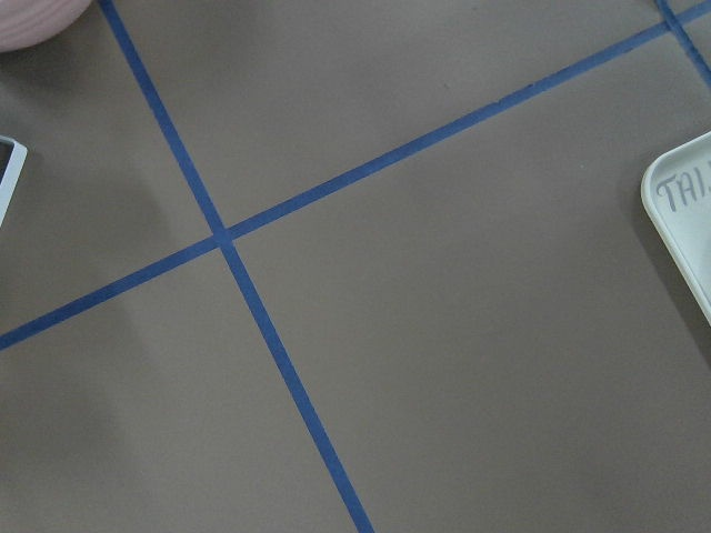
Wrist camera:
1. please estimate depth for point (60, 281)
Tell me briefly.
0.36m or so.
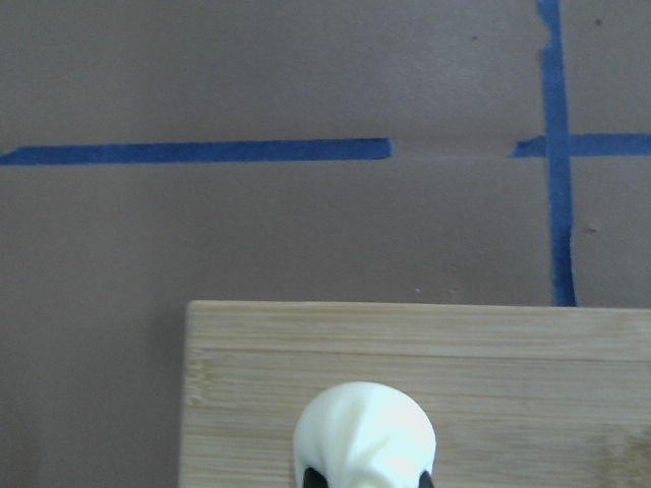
2. please estimate depth for point (512, 36)
Tell me briefly.
0.22m or so.
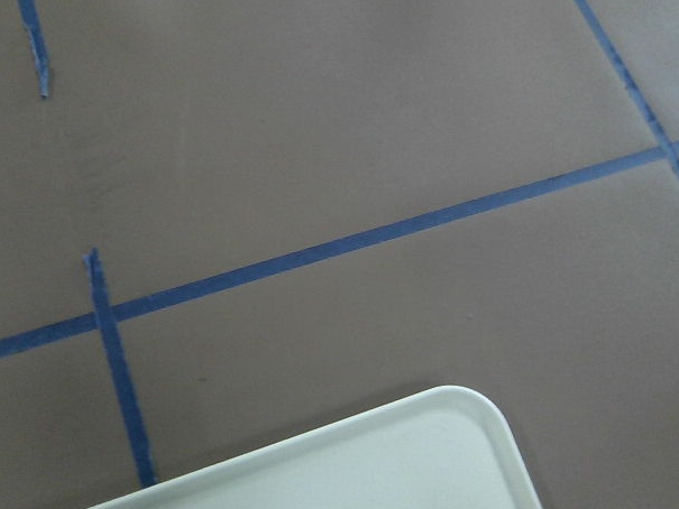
3. please estimate depth for point (526, 440)
Tell me briefly.
0.30m or so.
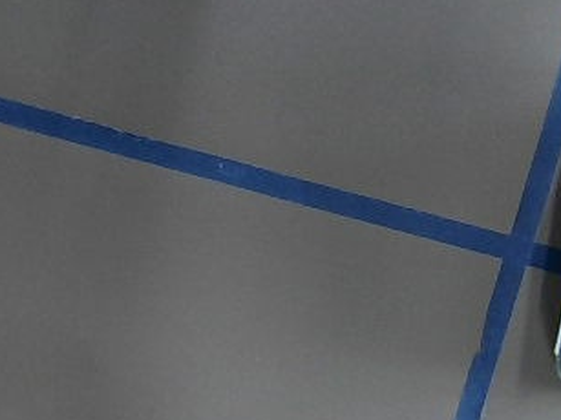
4. please estimate depth for point (128, 262)
Tell me briefly.
0.34m or so.
